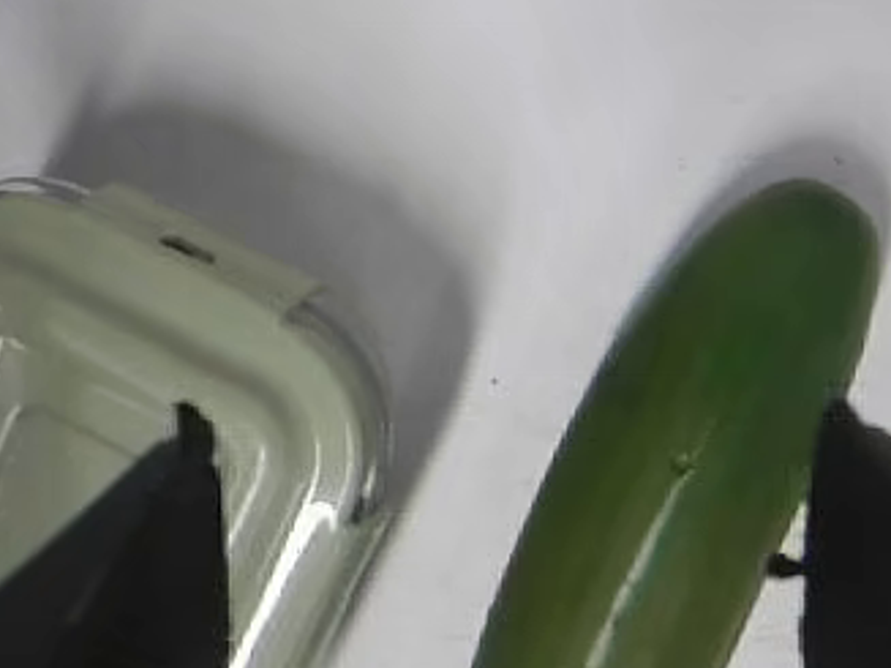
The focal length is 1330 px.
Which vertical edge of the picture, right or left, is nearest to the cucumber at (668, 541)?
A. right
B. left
A
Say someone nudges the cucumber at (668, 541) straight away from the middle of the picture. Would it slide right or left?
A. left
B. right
B
